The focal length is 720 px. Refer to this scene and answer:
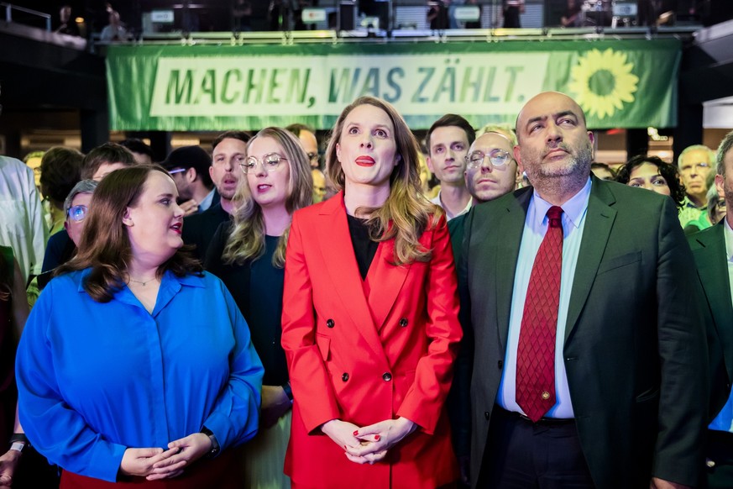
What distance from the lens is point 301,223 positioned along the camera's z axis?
7.92 ft

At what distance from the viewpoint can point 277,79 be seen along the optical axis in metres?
8.98

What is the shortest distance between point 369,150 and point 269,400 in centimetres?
97

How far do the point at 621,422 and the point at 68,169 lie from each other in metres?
3.27

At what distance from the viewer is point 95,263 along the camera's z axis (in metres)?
2.27

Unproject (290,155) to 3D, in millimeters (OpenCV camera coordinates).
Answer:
(-313, -370, 2971)

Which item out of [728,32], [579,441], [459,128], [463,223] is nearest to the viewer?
[579,441]

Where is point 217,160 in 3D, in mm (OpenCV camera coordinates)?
(-855, -483, 4109)

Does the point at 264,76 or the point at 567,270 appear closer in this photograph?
the point at 567,270

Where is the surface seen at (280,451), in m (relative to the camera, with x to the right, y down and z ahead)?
(-0.32, 0.78, 2.70)

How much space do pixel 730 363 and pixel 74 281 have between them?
2128 mm

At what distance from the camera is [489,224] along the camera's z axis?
2383 mm

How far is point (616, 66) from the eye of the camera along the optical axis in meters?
8.61

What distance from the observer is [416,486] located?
223cm

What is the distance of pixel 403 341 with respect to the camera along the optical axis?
226 cm

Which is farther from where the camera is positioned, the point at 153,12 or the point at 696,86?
the point at 153,12

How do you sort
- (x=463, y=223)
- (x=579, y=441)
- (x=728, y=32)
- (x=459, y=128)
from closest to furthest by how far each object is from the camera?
(x=579, y=441) < (x=463, y=223) < (x=459, y=128) < (x=728, y=32)

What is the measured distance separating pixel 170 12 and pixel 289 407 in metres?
8.63

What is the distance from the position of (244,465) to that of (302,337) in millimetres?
719

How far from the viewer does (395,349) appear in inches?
88.7

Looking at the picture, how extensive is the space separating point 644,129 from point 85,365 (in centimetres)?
1005

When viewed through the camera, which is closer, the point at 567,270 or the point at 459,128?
the point at 567,270

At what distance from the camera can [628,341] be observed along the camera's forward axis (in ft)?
6.86
